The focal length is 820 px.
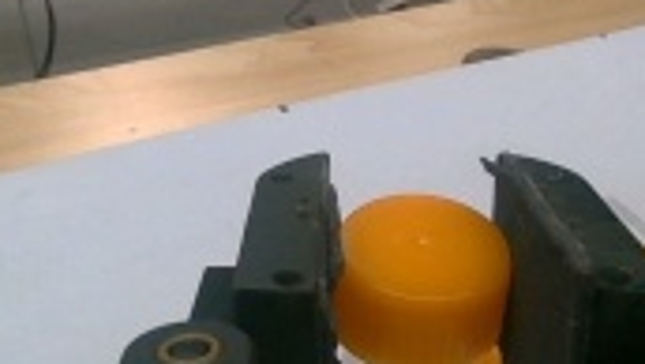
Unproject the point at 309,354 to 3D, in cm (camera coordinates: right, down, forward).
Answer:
(-0.1, 1.6, 7.7)

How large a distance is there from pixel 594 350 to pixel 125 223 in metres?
0.260

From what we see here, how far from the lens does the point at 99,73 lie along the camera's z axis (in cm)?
44.0

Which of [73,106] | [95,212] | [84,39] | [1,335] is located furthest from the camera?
[84,39]

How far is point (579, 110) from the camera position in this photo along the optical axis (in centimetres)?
39.9

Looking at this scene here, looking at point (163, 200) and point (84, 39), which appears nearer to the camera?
point (163, 200)

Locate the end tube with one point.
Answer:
[418,283]

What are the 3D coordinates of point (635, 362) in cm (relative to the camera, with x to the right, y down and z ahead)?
(3.0, 1.7, 7.6)

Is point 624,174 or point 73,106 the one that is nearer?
point 624,174

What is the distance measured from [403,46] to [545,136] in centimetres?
13.2

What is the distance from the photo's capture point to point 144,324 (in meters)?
0.276

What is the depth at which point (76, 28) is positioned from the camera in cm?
188.4

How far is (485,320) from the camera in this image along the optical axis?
0.094 metres

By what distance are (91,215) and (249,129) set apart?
85 millimetres

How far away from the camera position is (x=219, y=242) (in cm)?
31.0

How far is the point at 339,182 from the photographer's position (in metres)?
0.343

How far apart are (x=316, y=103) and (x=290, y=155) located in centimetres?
4.3

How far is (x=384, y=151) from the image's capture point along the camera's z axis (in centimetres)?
36.1
